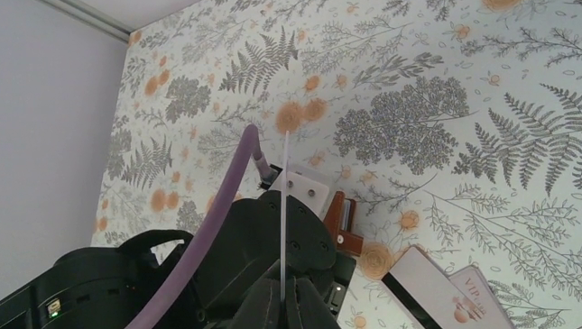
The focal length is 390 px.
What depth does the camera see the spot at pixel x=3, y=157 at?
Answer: 27.1 in
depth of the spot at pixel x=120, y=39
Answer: 34.6 in
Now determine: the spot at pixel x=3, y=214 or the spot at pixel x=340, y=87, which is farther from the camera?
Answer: the spot at pixel x=3, y=214
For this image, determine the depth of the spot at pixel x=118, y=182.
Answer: 29.5 in
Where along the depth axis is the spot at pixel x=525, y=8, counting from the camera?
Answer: 14.9 in
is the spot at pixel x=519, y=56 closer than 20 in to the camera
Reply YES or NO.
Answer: YES
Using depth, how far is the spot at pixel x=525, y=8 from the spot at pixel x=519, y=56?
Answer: 2.0 in
